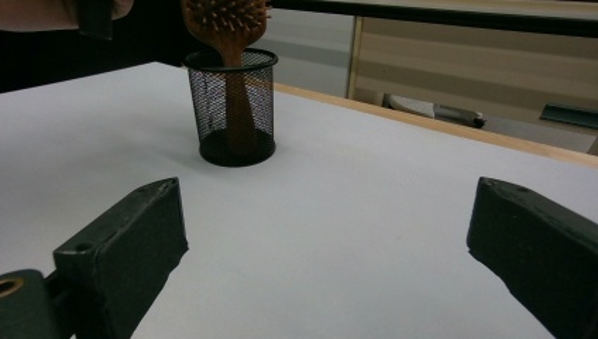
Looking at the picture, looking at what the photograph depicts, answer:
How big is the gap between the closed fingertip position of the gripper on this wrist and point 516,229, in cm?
5.9

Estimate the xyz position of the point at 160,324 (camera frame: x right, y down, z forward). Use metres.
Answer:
(-0.077, 0.086, 0.170)

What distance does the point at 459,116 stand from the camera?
1.97 m

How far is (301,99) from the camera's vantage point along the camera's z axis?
49.2 centimetres

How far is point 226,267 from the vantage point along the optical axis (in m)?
0.20

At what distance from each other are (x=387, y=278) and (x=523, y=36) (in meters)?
1.28

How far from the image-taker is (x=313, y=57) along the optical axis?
59.91 inches

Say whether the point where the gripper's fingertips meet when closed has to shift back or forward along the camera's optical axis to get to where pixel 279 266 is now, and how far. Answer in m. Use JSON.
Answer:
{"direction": "forward", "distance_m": 0.096}

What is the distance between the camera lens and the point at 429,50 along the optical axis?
127.6 centimetres

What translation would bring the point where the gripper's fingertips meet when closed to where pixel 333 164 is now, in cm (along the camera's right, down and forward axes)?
(2.9, -1.4, 21.3)

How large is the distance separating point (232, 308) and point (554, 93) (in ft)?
4.63

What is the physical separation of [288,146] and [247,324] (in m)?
0.22

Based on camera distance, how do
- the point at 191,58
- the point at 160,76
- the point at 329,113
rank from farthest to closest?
the point at 160,76 → the point at 329,113 → the point at 191,58

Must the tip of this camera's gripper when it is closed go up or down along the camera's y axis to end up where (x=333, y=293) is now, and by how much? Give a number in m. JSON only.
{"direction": "down", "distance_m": 0.069}

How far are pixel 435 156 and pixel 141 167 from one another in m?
0.32

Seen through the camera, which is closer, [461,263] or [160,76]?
[461,263]

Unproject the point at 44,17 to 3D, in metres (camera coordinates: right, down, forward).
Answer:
(-0.218, -0.131, 0.262)

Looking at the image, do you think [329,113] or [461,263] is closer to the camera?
[461,263]

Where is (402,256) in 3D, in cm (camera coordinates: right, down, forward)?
(7.6, 6.2, 21.9)

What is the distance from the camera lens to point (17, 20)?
0.25m

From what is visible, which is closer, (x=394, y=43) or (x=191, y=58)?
(x=191, y=58)

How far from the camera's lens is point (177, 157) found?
12.76 inches

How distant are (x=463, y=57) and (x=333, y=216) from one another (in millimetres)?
1260

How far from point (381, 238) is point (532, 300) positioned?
162 millimetres

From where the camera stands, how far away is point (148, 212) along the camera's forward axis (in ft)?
0.23

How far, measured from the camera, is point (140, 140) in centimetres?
35.3

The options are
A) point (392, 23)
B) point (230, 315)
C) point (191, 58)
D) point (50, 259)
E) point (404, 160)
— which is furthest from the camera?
point (392, 23)
